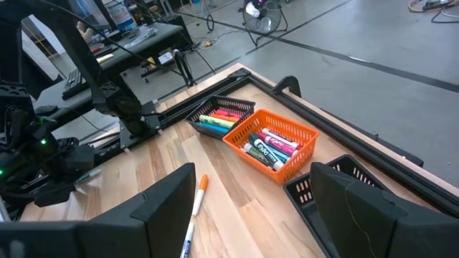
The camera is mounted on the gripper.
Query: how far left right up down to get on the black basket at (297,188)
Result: 8.9 centimetres right and 14.9 centimetres down
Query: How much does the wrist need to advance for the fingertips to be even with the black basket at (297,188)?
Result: 19.8 centimetres
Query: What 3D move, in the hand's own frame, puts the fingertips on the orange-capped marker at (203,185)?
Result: 6.4 centimetres left, 20.7 centimetres down and 29.1 centimetres forward
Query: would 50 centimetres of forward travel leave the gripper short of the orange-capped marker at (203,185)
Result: No
